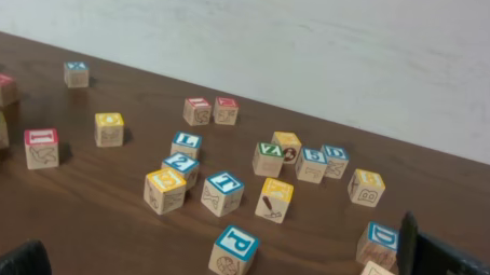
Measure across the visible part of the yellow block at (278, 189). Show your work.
True size ≈ 2.8 cm
Opposite edges: (265, 185), (291, 194)
Size in the image = √((291 - 265)² + (194 - 185)²) = 28 px
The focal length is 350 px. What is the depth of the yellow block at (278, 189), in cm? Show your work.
Depth = focal length × true size / size in the image = 350 × 2.8 / 28 = 35.0 cm
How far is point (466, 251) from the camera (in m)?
0.388
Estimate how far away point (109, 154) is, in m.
0.409
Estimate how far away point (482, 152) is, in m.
0.585
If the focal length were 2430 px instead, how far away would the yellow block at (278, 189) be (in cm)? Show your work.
Depth = focal length × true size / size in the image = 2430 × 2.8 / 28 = 243.0 cm
